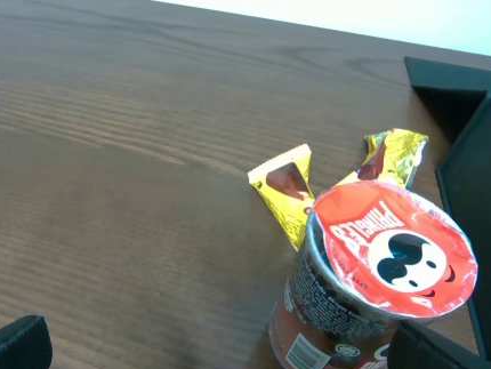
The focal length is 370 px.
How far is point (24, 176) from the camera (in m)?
0.304
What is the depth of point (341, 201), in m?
0.168
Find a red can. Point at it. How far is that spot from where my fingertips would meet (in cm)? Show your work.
Where the fingertips would meet: at (214, 337), depth ≈ 9.5 cm
Red can: at (388, 269), depth ≈ 14.6 cm
Ahead = object depth - fingertip depth = 14.6 - 9.5 = 5.1 cm
Right of the fingertips ≈ 6.8 cm
Down from the fingertips ≈ -0.9 cm
Total distance = √(ahead² + right² + down²) = √(5.1² + 6.8² + (-0.9)²) = 8.5 cm
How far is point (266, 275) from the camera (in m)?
0.256
